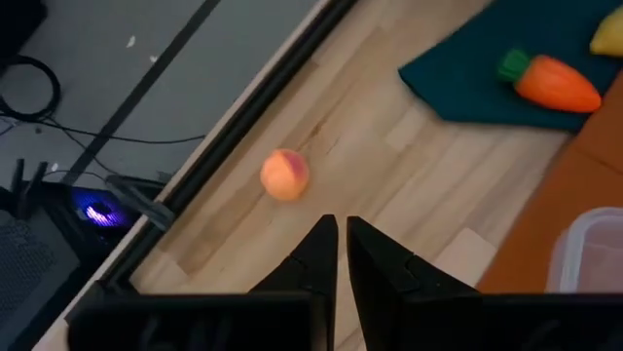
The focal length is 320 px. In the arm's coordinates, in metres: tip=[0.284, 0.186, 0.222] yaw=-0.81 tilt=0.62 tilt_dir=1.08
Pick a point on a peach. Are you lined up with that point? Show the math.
Peach: pixel (284, 175)
Spot straight below the gripper: (373, 248)
Offset right in the image ≈ -0.082 m
Offset up in the image ≈ 0.070 m
Image right, in the arm's axes = (cos(yaw), sin(yaw)) = (cos(-0.81), sin(-0.81)) = (0.689, -0.724)
Image up, in the arm's axes = (-sin(yaw), cos(yaw)) = (0.724, 0.689)
Move = offset right * image right + offset up * image up = -0.082 * (0.689, -0.724) + 0.070 * (0.724, 0.689) = (-0.006, 0.108) m
Goal = tip + move = (0.284, 0.186) + (-0.006, 0.108) = (0.278, 0.294) m
Length of the move = sqrt((-0.006)^2 + 0.108^2) = 0.108 m
Lined up (within 0.02 m)? 0.108 >= 0.02, so no
